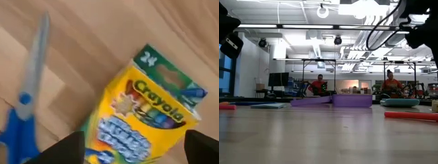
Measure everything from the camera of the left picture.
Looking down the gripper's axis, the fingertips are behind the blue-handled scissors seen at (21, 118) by 10 centimetres.
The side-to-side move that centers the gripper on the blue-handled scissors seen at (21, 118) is 11 centimetres to the left.
